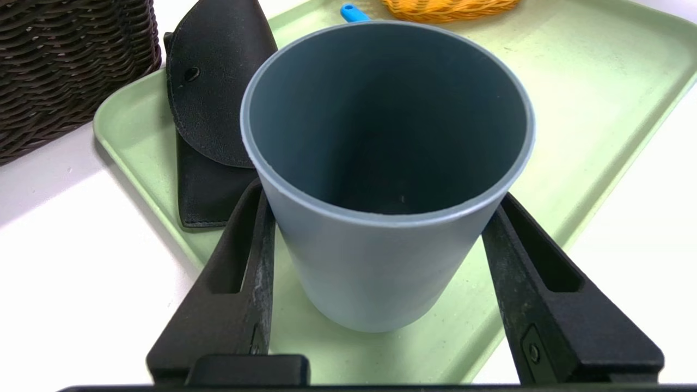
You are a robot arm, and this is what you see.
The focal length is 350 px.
How far would I have to move to get from the tray seen at (599, 109) to the cup seen at (380, 179) in a straight line?
Answer:
About 18.3 centimeters.
what is distance between the spot at (548, 36) and the spot at (328, 365)
Answer:
About 30.0 centimeters.
Guess how far the spot at (338, 63) is from the lens.
Answer:
About 11.4 centimeters.
Which has more distance from the camera: the tray seen at (599, 109) or the spot at (328, 365)?
Answer:
The tray seen at (599, 109).
Find the distance between the spot at (548, 36) and the camera.
Answer:
About 28.7 centimeters.
I need to know if the cup seen at (380, 179) is closer than 40 centimeters to the camera. (yes/no)
Answer:
Yes.
Of the two, the spot at (348, 314) and the spot at (266, 95), which is closest to the camera?
Answer:
The spot at (266, 95).
Compare the spot at (352, 200) with the spot at (51, 134): which one is closer to the camera?
Answer:
The spot at (352, 200).
